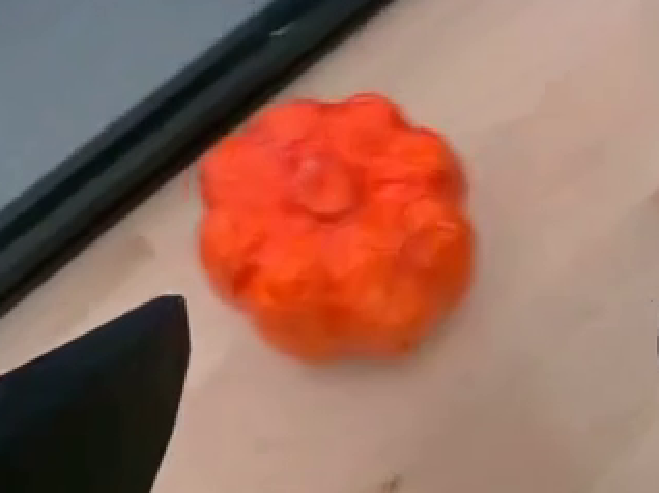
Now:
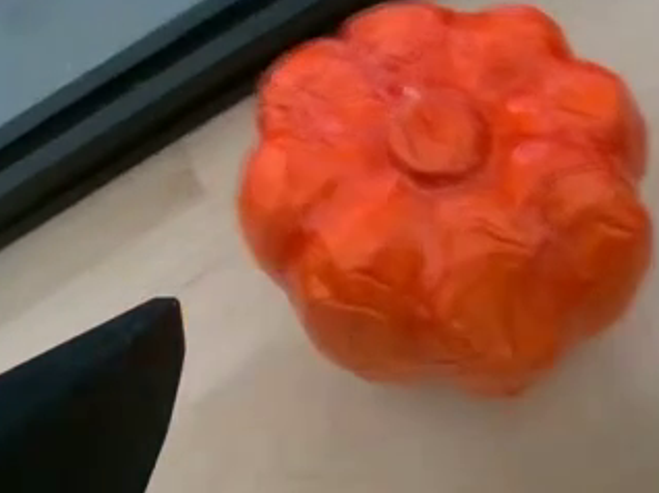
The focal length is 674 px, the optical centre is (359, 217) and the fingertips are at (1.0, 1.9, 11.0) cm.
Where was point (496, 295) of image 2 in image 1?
[380, 285]
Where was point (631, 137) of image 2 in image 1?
[451, 172]
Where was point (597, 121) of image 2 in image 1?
[428, 165]
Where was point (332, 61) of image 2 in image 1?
[248, 148]
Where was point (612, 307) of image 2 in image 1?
[460, 283]
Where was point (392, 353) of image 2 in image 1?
[320, 334]
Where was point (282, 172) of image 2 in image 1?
[229, 227]
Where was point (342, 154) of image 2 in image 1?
[267, 210]
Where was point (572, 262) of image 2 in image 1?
[424, 257]
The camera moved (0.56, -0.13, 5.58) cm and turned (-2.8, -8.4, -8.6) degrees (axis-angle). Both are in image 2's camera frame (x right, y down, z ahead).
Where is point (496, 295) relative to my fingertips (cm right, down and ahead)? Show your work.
Match in image 1: (380, 285)
Lens distortion: small
Corrected for the turn = (380, 285) rotated by (2.8, 8.4, 8.6) degrees = (471, 263)
Shift in y = 263 - 295 = -32 px
Pixels from centre = 263 - 217 = 46 px
Depth = (focal length × move down - pixels from centre × move ahead) / shift = (674 × (-0.13) - 46 × 5.58) / (-32) = (-87.62 - 256.68) / (-32) = -344.3 / (-32) = 10.8 cm
Right of the camera = (x - centre x) × depth / focal length = (496 - 359) × 10.8 / 674 = 2.2 cm
Down from the camera = (y - centre y) × depth / focal length = (295 - 217) × 10.8 / 674 = 1.2 cm
From the fingertips = (right, down, depth) - fingertips = (2.2, 1.2, 10.8) - (1.0, 1.9, 11.0) = (1.2, -0.7, -0.2) cm
Between the fingers? yes
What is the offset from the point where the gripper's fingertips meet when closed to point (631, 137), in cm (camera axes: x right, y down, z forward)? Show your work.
Match in image 1: (451, 172)
Lens distortion: small
Corrected for the turn = (451, 172) rotated by (2.8, 8.4, 8.6) degrees = (563, 159)
Shift in x = 563 - 631 = -68 px
Pixels from centre = 563 - 359 = 204 px
Depth = (focal length × move right - pixels from centre × move ahead) / shift = (674 × 0.56 - 204 × 5.58) / (-68) = (377.44 - 1138.32) / (-68) = -760.88 / (-68) = 11.2 cm
Right of the camera = (x - centre x) × depth / focal length = (631 - 359) × 11.2 / 674 = 4.5 cm
Down from the camera = (y - centre y) × depth / focal length = (137 - 217) × 11.2 / 674 = -1.3 cm
From the fingertips = (right, down, depth) - fingertips = (4.5, -1.3, 11.2) - (1.0, 1.9, 11.0) = (3.5, -3.2, 0.2) cm
Between the fingers? no
